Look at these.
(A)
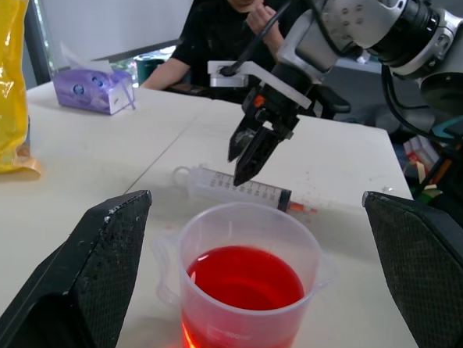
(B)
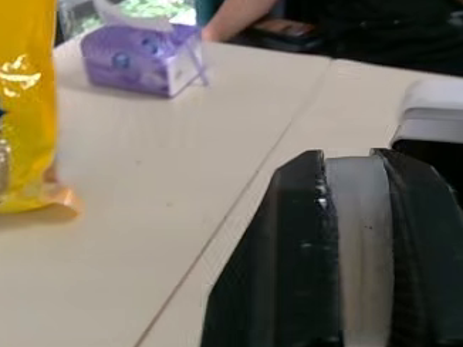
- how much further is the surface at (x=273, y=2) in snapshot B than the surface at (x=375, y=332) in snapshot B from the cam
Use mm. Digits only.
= 1127
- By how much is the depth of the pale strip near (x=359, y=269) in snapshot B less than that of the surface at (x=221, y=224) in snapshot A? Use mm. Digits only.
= 155
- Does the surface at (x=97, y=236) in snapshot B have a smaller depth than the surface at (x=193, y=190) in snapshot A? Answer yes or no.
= No.
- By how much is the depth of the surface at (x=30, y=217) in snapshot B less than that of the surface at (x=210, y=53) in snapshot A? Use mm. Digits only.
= 635
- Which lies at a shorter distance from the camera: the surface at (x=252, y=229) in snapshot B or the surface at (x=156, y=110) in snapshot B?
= surface at (x=252, y=229) in snapshot B
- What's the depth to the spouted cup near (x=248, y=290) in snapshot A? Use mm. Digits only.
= 227
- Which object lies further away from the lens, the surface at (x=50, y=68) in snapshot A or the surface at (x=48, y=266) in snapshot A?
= surface at (x=50, y=68) in snapshot A
